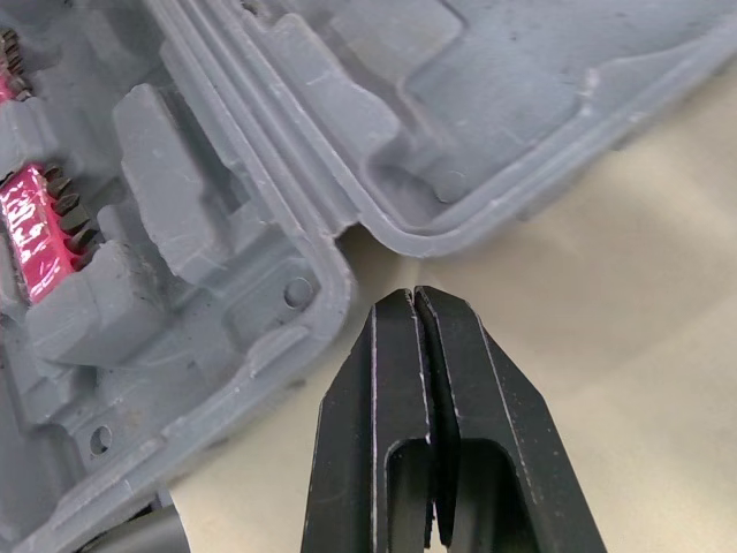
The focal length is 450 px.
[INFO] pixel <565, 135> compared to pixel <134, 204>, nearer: Pixel <565, 135>.
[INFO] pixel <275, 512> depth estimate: 11 centimeters.
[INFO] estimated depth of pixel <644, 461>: 9 centimeters.
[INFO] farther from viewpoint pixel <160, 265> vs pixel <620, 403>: Pixel <160, 265>.
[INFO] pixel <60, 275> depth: 12 centimeters.
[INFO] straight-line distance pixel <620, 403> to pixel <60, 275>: 14 centimeters.
